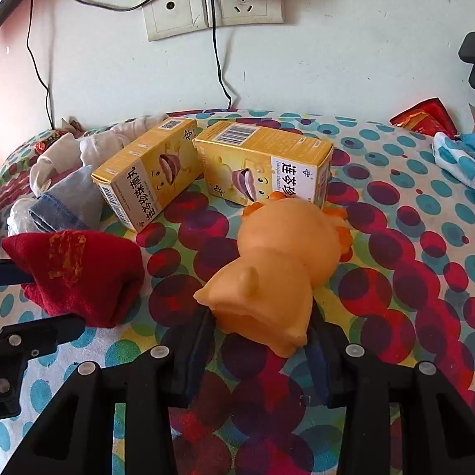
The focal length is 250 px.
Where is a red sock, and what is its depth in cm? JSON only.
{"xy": [89, 275], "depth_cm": 10.4}
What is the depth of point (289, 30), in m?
0.198
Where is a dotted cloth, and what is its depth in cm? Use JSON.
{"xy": [431, 282], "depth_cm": 12.5}
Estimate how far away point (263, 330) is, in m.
0.095
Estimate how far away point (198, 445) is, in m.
0.084
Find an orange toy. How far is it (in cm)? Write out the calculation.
Pixel: (292, 245)
Edges: (242, 335), (304, 200)
Size in the image = sqrt((304 - 242)^2 + (335 - 200)^2) = 149 px
Physical size: about 6.5 cm
Distance = focal length * physical size / size in the image = 250 * 6.5 / 149 = 10.9 cm
